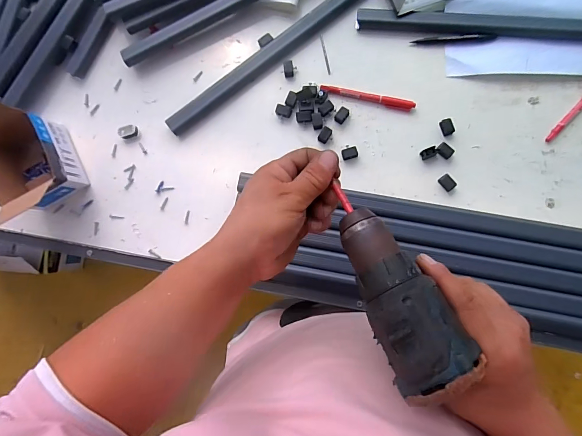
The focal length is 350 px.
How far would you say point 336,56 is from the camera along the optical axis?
0.500 meters

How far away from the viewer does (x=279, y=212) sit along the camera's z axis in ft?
0.926

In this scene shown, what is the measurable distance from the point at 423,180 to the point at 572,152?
20.5cm

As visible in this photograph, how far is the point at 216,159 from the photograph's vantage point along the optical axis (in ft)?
1.689

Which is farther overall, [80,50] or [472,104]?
[80,50]

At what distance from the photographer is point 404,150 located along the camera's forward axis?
1.580 feet

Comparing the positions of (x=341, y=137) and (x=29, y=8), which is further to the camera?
(x=29, y=8)

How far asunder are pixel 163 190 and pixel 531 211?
526mm

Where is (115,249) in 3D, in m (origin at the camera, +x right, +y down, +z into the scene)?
(-0.251, 0.043, 0.523)

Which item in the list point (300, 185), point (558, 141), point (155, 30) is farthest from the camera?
point (155, 30)

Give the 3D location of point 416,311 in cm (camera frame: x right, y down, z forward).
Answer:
(8.4, 6.2, 23.1)

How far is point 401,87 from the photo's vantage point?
1.604ft

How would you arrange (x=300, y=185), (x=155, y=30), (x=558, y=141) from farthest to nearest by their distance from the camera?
1. (x=155, y=30)
2. (x=558, y=141)
3. (x=300, y=185)

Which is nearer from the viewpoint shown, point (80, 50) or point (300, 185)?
point (300, 185)

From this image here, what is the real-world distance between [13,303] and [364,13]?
1.805m

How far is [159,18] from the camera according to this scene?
0.522m

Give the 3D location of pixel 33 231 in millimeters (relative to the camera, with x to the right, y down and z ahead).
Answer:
(-377, 18, 541)

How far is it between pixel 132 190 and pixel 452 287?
45.6 cm

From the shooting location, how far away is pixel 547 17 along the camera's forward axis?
18.02 inches

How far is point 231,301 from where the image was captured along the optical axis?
12.00 inches

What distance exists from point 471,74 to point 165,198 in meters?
0.484

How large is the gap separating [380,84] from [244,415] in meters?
0.444

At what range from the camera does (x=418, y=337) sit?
227mm
